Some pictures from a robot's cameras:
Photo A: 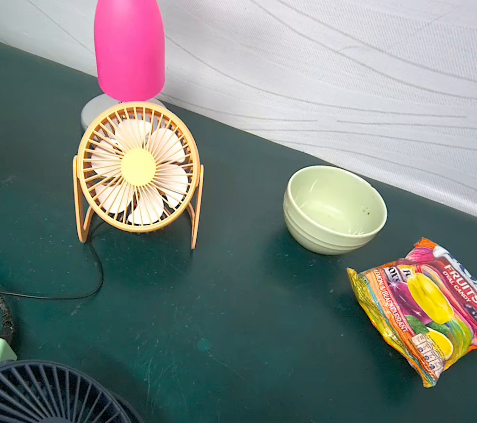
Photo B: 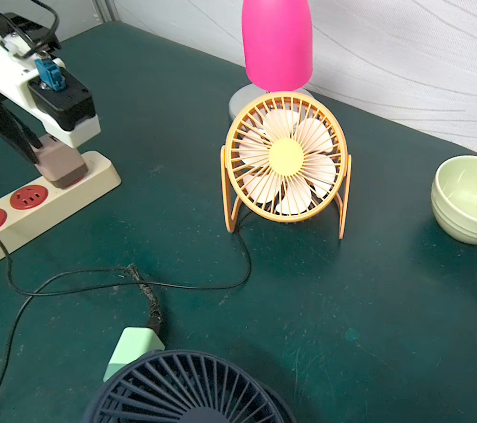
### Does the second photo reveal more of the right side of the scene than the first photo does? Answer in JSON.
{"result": "no"}

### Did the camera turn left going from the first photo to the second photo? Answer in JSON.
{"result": "yes"}

